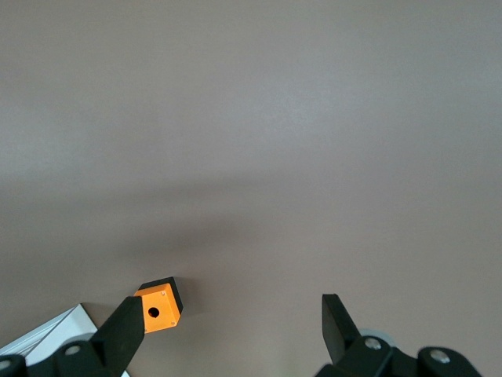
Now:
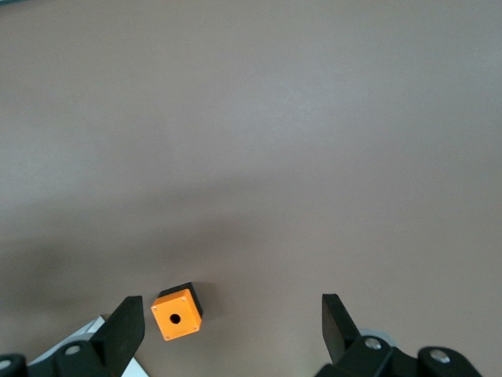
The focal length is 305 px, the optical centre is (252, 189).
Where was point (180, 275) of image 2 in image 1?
[163, 269]
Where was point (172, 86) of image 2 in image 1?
[168, 79]
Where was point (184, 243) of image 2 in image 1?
[169, 237]
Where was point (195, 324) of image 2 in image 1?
[173, 319]
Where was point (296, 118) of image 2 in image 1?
[289, 121]
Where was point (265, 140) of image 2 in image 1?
[257, 141]
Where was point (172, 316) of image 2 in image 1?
[150, 310]
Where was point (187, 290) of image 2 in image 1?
[168, 285]
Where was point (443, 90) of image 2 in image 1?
[437, 105]
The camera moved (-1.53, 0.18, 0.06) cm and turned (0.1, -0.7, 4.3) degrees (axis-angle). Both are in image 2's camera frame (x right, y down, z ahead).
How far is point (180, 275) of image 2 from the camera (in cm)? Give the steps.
Match in image 1: (163, 269)
Lens distortion: small
With the camera's turn undone = (163, 269) rotated by (-0.1, 0.7, -4.3) degrees = (173, 276)
Disparity in x = 173 − 180 = -7 px, too small to triangulate
Depth by eye ≈ 63.3 cm
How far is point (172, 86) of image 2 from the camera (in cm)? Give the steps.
Match in image 1: (168, 79)
Lens distortion: small
With the camera's turn undone = (168, 79) rotated by (-0.1, 0.7, -4.3) degrees = (164, 86)
Disparity in x = 164 − 172 = -8 px, too small to triangulate
Depth by eye ≈ 57.7 cm
